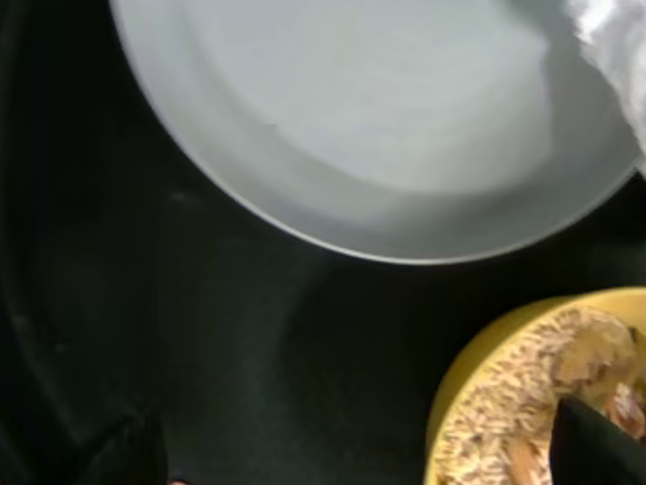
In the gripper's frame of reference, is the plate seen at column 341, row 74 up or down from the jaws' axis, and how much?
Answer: Up 2.8cm.
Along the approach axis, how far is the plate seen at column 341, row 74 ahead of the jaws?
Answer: 13.0cm.
